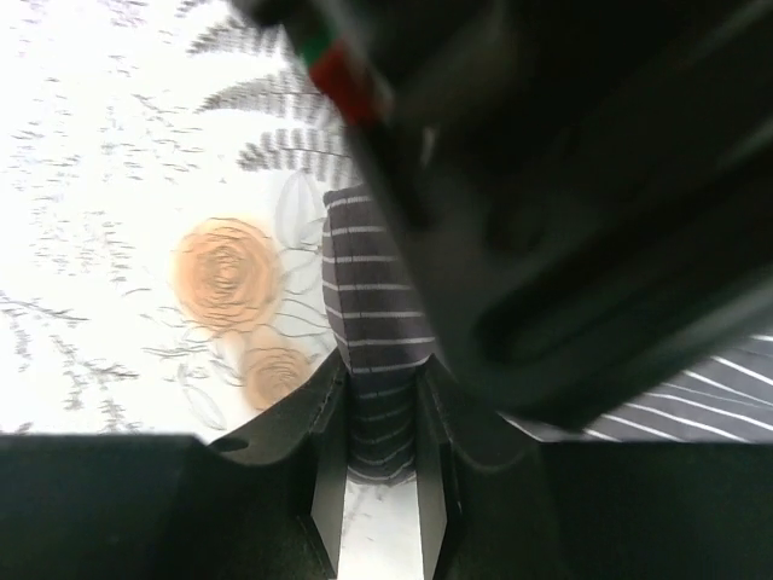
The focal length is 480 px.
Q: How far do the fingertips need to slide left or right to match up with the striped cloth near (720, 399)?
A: Right 95mm.
